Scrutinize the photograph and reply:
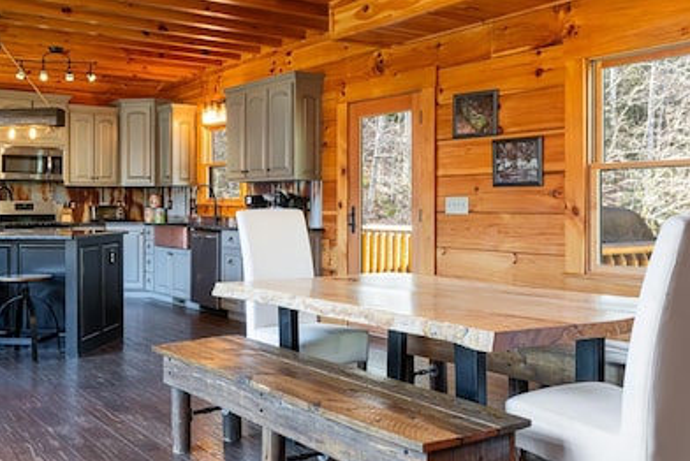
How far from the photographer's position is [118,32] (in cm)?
646

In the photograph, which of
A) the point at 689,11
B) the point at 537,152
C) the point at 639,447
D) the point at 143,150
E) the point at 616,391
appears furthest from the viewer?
the point at 143,150

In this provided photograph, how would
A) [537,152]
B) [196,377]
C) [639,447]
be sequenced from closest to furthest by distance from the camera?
[639,447] → [196,377] → [537,152]

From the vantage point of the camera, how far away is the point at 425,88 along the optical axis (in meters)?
5.55

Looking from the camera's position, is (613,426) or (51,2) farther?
(51,2)

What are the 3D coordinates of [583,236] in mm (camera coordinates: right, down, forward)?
(1430, 36, 4546)

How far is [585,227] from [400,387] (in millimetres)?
2384

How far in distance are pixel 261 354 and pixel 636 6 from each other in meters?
2.91

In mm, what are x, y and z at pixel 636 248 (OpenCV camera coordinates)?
(1672, 105, 4376)

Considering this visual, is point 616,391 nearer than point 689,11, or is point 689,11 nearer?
point 616,391

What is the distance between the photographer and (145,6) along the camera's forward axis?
569 cm

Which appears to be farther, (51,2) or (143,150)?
(143,150)

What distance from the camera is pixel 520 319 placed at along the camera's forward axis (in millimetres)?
2356

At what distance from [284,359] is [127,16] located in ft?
13.2

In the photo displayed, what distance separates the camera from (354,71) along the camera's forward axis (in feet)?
20.6

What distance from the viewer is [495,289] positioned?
3243mm

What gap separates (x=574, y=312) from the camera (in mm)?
2532

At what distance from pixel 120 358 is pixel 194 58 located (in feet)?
12.7

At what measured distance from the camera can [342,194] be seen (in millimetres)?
6354

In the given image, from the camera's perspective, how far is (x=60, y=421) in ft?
12.0

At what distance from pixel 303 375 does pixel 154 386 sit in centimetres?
198

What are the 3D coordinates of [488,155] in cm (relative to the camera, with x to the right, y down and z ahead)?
(98, -52, 515)

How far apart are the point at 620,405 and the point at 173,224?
6.14m
